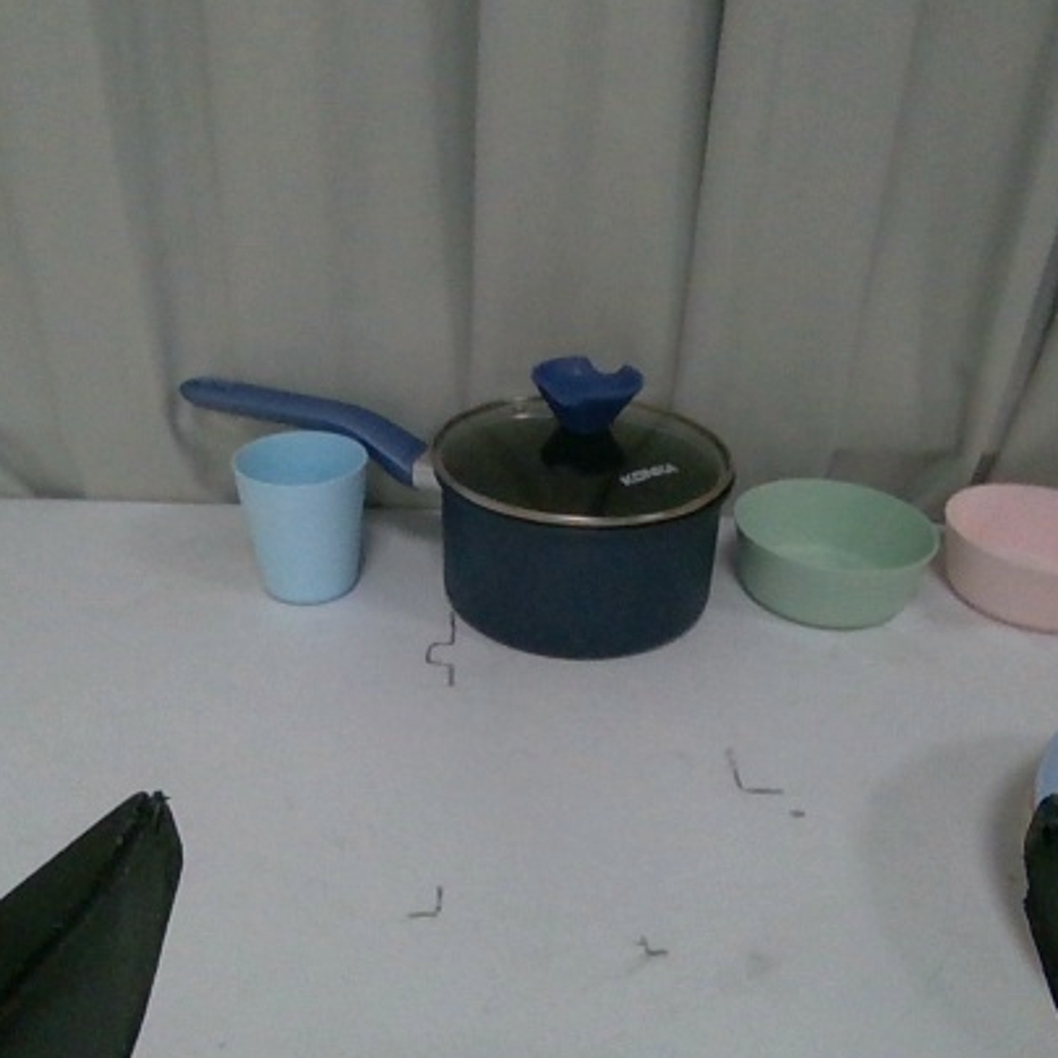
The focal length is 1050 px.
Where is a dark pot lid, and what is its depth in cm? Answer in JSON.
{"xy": [657, 466], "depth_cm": 57.2}
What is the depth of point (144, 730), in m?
0.53
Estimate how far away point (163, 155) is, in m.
0.58
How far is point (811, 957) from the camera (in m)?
0.41
